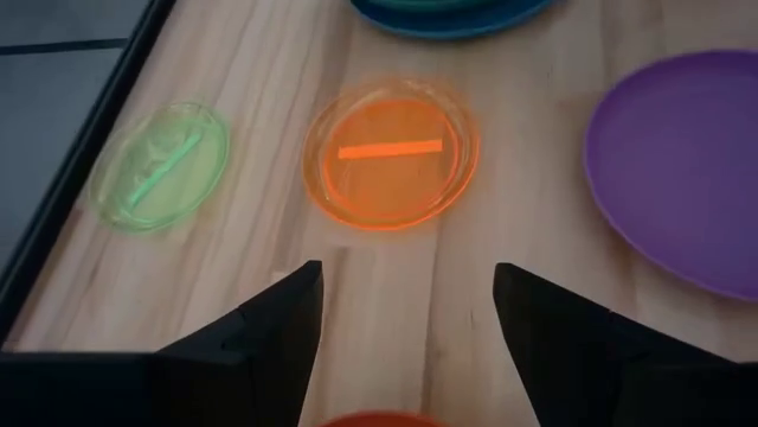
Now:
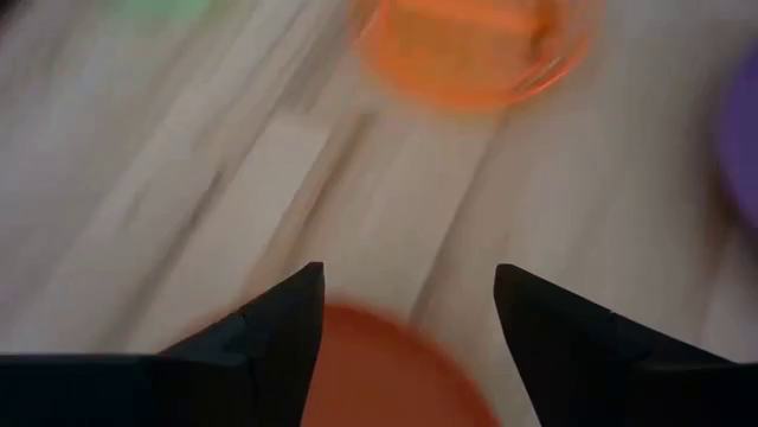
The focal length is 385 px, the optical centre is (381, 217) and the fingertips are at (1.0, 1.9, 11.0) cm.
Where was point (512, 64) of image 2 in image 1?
[434, 179]
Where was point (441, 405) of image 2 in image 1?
out of view
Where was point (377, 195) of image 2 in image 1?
[366, 314]
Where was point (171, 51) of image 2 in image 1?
[180, 252]
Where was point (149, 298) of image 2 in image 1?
out of view
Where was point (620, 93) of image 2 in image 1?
[518, 174]
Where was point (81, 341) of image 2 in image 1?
out of view
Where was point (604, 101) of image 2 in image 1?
[509, 184]
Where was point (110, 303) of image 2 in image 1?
out of view
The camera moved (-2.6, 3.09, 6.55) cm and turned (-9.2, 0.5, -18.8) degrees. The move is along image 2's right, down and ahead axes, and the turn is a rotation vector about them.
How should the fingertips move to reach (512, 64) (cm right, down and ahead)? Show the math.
Same point in image 1: (434, 179)
Lens distortion: small
Without the rotation = (434, 179) rotated by (9.2, -0.5, 18.8) degrees = (452, 136)
Disparity in y = 136 - 64 = 72 px
Pixels from centre = 136 - 217 = -81 px
Depth = (focal length · move down - pixels from centre · move ahead) / disparity = (385 · 3.09 - (-81) · 6.55) / 72 = (1189.65 - (-530.55)) / 72 = 1720.2 / 72 = 23.9 cm
Right of the camera = (x - centre x) · depth / focal length = (512 - 381) · 23.9 / 385 = 8.1 cm
Down from the camera = (y - centre y) · depth / focal length = (64 - 217) · 23.9 / 385 = -9.5 cm
From the fingertips = (right, down, depth) - fingertips = (8.1, -9.5, 23.9) - (1.0, 1.9, 11.0) = (7.1, -11.4, 12.9) cm
Between the fingers? no
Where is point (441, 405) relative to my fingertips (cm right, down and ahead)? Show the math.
Same point in image 1: out of view, so can't triangulate
Depth by eye ≈ 18.9 cm
Right of the camera = (x - centre x) · depth / focal length = (441 - 381) · 18.9 / 385 = 2.9 cm
Down from the camera = (y - centre y) · depth / focal length = (405 - 217) · 18.9 / 385 = 9.2 cm
From the fingertips = (right, down, depth) - fingertips = (2.9, 9.2, 18.9) - (1.0, 1.9, 11.0) = (1.9, 7.3, 7.9) cm
Between the fingers? no
